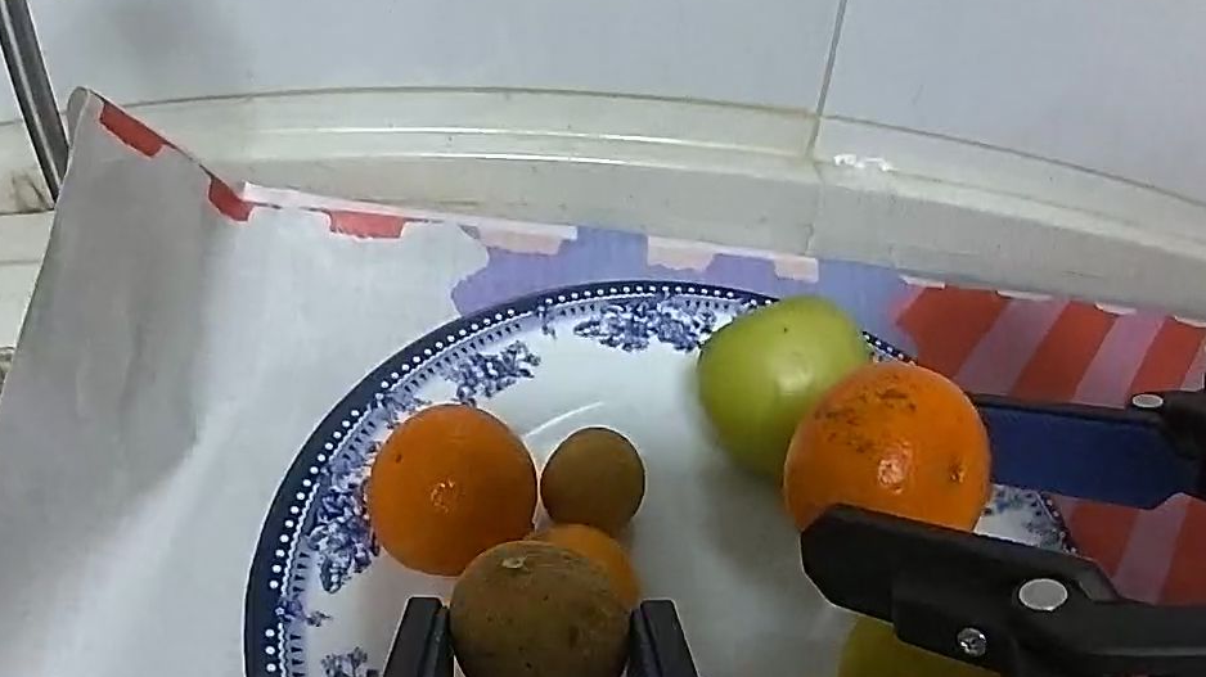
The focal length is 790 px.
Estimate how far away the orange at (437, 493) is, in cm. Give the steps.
Actual size ≈ 4.0 cm
Edge pixels: (373, 530), (523, 444)
Size in the image = √((523 - 373)² + (530 - 444)²) = 173 px
Depth = focal length × actual size / size in the image = 790 × 4.0 / 173 = 18.3 cm
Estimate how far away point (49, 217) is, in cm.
27.3
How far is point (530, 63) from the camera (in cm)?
24.5
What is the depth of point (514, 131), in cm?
25.8
